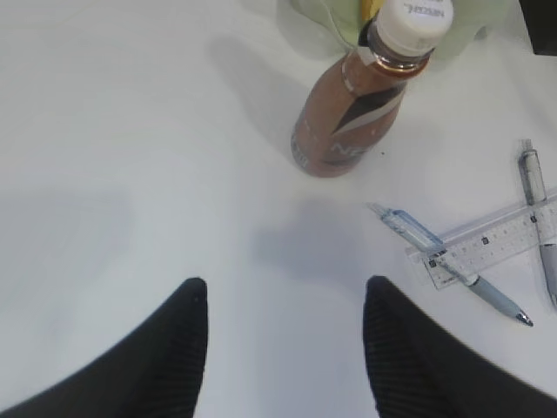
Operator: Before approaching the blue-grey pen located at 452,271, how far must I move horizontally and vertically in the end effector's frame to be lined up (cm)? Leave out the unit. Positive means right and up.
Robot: [12.8, -9.8]
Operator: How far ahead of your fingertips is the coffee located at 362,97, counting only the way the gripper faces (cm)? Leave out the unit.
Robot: 14.1
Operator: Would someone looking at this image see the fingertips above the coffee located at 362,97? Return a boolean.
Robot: false
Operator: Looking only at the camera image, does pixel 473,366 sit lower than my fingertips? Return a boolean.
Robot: true
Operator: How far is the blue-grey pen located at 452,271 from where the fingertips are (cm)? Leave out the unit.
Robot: 24.5
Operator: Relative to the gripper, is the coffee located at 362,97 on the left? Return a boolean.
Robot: false
